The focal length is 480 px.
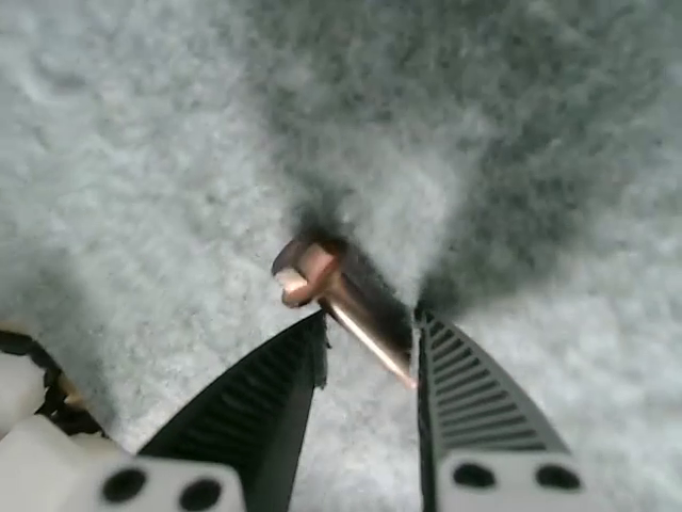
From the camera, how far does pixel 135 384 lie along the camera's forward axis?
0.185 metres

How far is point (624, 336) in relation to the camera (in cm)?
11.5

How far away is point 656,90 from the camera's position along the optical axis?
0.087 meters

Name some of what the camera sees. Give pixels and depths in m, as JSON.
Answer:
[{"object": "bolt", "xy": [331, 296], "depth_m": 0.120}]

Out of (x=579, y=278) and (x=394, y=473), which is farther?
(x=394, y=473)

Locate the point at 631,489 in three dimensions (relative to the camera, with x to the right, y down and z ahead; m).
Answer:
(0.085, 0.068, 0.140)

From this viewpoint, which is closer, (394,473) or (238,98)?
(238,98)

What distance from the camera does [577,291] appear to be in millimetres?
112

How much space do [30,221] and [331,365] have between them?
0.105m

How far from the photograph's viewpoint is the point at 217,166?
0.122m

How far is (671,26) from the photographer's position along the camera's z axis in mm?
81

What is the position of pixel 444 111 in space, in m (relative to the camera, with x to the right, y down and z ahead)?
(0.022, -0.030, 0.099)

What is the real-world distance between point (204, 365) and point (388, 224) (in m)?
0.090

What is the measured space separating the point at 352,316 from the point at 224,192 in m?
0.046

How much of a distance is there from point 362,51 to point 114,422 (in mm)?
185

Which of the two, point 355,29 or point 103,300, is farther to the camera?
point 103,300

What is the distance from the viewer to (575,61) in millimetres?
88

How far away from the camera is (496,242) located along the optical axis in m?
0.112
